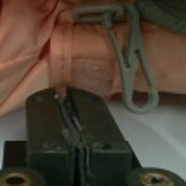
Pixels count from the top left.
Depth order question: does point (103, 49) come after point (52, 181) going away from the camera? yes
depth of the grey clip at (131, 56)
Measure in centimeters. roughly 13.1 cm
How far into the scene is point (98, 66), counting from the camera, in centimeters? roughly 13.0 cm
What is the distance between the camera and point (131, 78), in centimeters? roughly 13.4 cm
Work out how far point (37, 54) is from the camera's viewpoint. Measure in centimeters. roughly 12.4 cm
